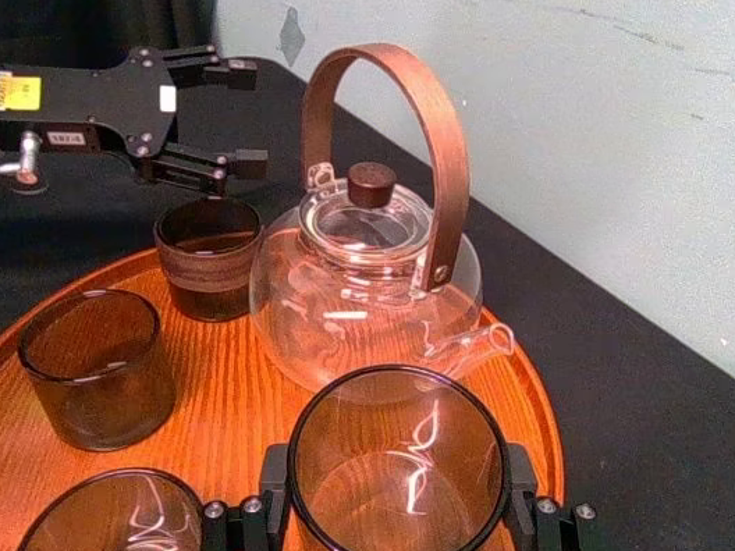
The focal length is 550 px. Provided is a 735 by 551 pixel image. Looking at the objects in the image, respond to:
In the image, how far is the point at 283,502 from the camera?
0.511ft

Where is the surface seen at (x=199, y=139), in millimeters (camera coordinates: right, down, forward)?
(-181, -146, 600)

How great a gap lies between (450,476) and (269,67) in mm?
726

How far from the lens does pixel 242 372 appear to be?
1.122ft

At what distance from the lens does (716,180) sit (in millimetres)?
344

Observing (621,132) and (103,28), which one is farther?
(103,28)

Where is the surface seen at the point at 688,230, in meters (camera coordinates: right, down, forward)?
(0.219, -0.031, 0.369)

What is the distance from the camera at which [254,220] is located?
38.1cm

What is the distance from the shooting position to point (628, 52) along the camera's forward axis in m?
0.367

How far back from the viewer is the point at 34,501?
0.268 meters

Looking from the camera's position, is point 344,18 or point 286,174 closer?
point 286,174

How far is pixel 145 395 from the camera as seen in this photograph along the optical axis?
0.287 metres

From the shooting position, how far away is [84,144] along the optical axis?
329 millimetres

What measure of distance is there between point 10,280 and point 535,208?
1.378 feet

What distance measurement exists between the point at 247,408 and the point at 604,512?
8.04 inches

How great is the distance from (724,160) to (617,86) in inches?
3.49

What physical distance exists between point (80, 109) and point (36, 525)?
0.754ft

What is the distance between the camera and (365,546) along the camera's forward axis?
0.602ft

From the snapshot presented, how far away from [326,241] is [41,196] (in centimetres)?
33.5

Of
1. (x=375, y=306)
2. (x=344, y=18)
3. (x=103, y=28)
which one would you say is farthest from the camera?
(x=103, y=28)

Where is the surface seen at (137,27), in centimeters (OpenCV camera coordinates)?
(-38.1, -41.1, 92.3)

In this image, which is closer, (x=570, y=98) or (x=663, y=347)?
(x=663, y=347)

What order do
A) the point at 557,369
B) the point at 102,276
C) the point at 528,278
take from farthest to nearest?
the point at 528,278 > the point at 102,276 > the point at 557,369
